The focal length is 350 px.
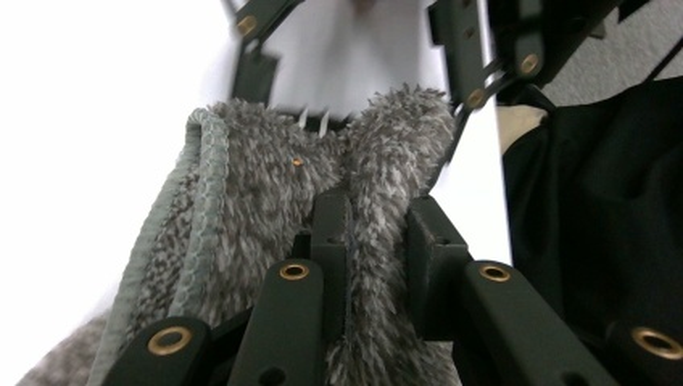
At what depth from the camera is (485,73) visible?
0.433 feet

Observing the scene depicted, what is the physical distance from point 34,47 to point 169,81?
2.51 inches

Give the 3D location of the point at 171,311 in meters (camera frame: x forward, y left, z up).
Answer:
(0.088, 0.043, -0.030)

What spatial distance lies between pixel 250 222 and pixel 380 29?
14.6cm

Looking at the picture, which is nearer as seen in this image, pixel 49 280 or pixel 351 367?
pixel 351 367

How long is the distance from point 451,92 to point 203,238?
10.3 cm

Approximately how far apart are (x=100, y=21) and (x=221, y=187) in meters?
0.14

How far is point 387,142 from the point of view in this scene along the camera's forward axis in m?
0.10

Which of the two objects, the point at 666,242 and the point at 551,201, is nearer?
the point at 666,242

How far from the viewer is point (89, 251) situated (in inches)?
5.55

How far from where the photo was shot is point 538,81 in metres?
0.44

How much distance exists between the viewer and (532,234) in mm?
249

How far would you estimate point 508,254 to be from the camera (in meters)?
0.17

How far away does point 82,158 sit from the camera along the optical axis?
0.499ft

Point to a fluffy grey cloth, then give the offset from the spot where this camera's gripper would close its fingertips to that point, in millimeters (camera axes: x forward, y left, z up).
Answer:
(258, 200), offset (-9, 34, 5)

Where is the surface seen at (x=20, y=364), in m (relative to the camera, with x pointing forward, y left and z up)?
(0.127, 0.117, -0.062)

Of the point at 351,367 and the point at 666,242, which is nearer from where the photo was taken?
the point at 351,367

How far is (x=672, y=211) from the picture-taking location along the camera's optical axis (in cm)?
20.8
